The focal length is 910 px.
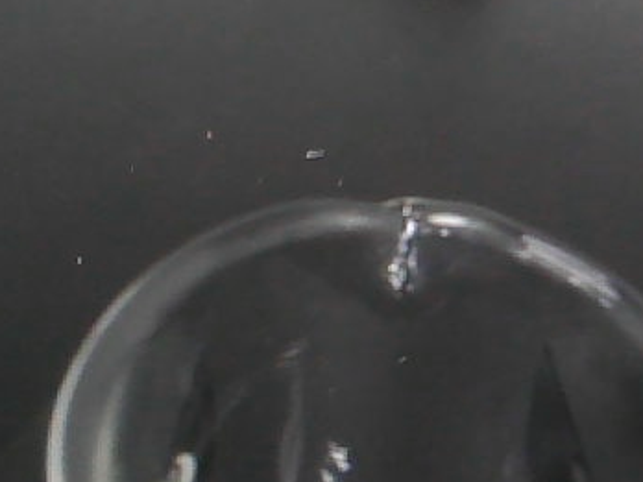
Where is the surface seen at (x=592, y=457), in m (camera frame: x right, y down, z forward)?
(0.028, 0.022, 0.097)

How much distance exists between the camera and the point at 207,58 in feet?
1.514

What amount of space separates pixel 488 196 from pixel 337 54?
0.136 m

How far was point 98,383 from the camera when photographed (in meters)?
0.092

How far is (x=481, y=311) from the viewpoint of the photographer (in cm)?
10.6

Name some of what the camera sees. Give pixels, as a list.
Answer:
- beaker (392, 449)

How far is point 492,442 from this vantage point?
10.9 centimetres

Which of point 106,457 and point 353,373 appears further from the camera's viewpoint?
point 353,373

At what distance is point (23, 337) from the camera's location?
30.5 cm

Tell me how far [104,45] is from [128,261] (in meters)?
0.168

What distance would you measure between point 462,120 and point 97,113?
170mm

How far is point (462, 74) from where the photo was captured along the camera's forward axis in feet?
1.559

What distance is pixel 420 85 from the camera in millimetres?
460

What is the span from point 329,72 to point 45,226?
0.573 ft

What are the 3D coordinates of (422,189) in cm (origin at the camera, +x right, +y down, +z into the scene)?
(4.3, -2.2, 38.9)

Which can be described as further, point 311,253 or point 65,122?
point 65,122

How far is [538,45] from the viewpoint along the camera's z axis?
514mm
